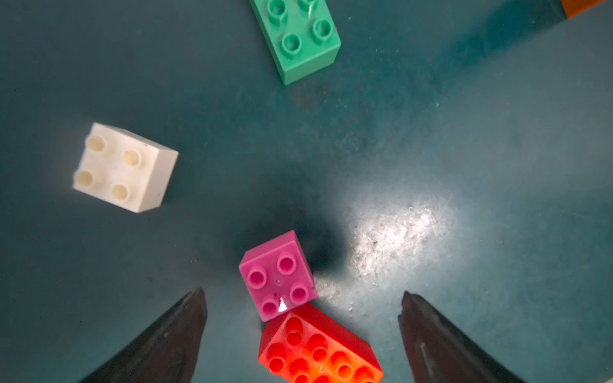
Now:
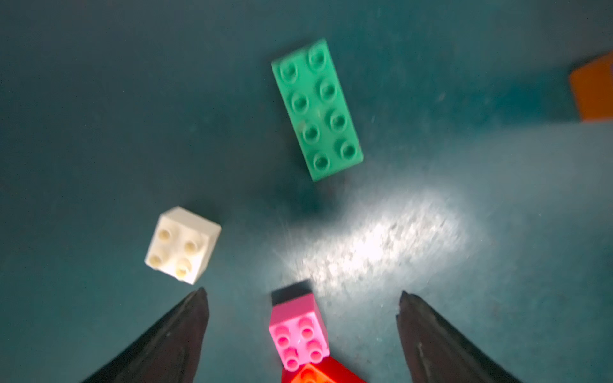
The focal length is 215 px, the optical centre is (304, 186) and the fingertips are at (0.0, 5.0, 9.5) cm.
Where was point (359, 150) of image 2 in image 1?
[334, 31]
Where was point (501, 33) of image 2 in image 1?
out of view
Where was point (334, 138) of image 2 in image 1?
[305, 20]
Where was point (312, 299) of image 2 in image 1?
[293, 233]
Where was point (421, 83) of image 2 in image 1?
out of view
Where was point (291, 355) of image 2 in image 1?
[268, 297]
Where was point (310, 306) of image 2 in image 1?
[290, 238]
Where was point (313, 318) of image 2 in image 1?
[294, 247]
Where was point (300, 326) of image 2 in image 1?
[278, 258]
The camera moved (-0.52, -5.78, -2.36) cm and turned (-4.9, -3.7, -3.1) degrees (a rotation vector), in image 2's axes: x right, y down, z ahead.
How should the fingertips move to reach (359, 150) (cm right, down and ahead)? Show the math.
Same point in image 1: (334, 31)
Lens distortion: small
Without the rotation = (334, 31) rotated by (4.9, 3.7, 3.1) degrees = (361, 1)
Shift in y = 1 − 150 = -149 px
Pixels from centre = 1 − 186 = -185 px
Depth = (focal length × move down − pixels from centre × move ahead) / shift = (215 × (-5.78) − (-185) × (-2.36)) / (-149) = (-1242.7 − 436.6) / (-149) = -1679.3 / (-149) = 11.3 cm
Right of the camera = (x − centre x) × depth / focal length = (359 − 304) × 11.3 / 215 = 2.9 cm
Down from the camera = (y − centre y) × depth / focal length = (150 − 186) × 11.3 / 215 = -1.9 cm
Offset = (right, down, depth) − fingertips = (2.9, -1.9, 11.3) − (0.0, 5.0, 9.5) = (2.9, -6.9, 1.8) cm
Would the fingertips close on that exact spot? no
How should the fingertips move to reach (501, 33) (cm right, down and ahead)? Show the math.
Same point in image 1: out of view, so can't triangulate
Depth ≈ 12.6 cm
Right of the camera ≈ 11.6 cm
Down from the camera ≈ -8.5 cm
Offset = (right, down, depth) − fingertips = (11.6, -8.5, 12.6) − (0.0, 5.0, 9.5) = (11.6, -13.5, 3.1) cm
Would the fingertips close on that exact spot? no
